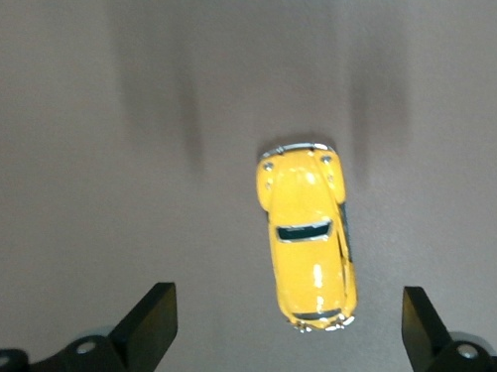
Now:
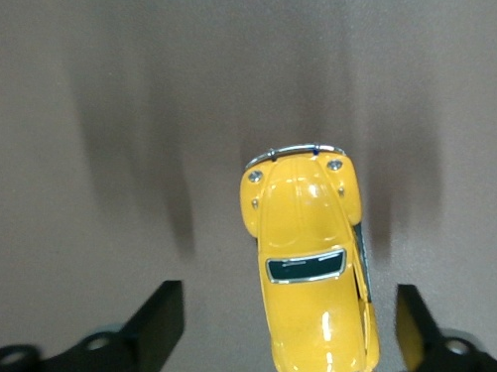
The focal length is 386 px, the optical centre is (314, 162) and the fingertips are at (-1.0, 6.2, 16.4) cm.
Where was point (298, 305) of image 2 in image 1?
[297, 258]
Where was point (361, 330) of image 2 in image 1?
[343, 279]
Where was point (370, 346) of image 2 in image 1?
[349, 293]
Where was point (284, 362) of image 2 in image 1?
[287, 302]
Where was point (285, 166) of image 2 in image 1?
[290, 159]
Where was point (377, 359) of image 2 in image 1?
[355, 304]
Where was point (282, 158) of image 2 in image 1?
[288, 153]
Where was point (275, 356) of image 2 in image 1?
[280, 297]
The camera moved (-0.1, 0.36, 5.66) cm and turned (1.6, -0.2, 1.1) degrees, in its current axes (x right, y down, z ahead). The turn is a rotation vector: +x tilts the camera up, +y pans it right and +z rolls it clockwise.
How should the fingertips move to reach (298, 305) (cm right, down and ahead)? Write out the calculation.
In image 1: (297, 258)
Lens distortion: small
Without the rotation = (297, 258) rotated by (-1.6, 0.2, -1.1) degrees = (300, 270)
Shift in y = 270 − 305 = -35 px
Pixels from centre = 270 − 162 = 108 px
Depth = (focal length × move down − pixels from centre × move ahead) ÷ shift = (386 × 0.36 − 108 × 5.66) ÷ (-35) = (138.96 − 611.28) ÷ (-35) = -472.32 ÷ (-35) = 13.5 cm
Right of the camera = (x − centre x) × depth ÷ focal length = (298 − 314) × 13.5 ÷ 386 = -0.6 cm
Down from the camera = (y − centre y) × depth ÷ focal length = (305 − 162) × 13.5 ÷ 386 = 5.0 cm
From the fingertips = (right, down, depth) − fingertips = (-0.6, 5.0, 13.5) − (-1.0, 6.2, 16.4) = (0.4, -1.2, -2.9) cm
Is that point where the fingertips would close? maybe
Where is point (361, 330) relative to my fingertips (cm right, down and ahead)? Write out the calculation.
In image 1: (343, 279)
Lens distortion: small
Without the rotation = (343, 279) rotated by (-1.6, 0.2, -1.1) degrees = (347, 290)
Shift in y = 290 − 330 = -40 px
Pixels from centre = 290 − 162 = 128 px
Depth = (focal length × move down − pixels from centre × move ahead) ÷ shift = (386 × 0.36 − 128 × 5.66) ÷ (-40) = (138.96 − 724.48) ÷ (-40) = -585.52 ÷ (-40) = 14.6 cm
Right of the camera = (x − centre x) × depth ÷ focal length = (361 − 314) × 14.6 ÷ 386 = 1.8 cm
Down from the camera = (y − centre y) × depth ÷ focal length = (330 − 162) × 14.6 ÷ 386 = 6.4 cm
From the fingertips = (right, down, depth) − fingertips = (1.8, 6.4, 14.6) − (-1.0, 6.2, 16.4) = (2.8, 0.2, -1.8) cm
Is that point where the fingertips would close? maybe
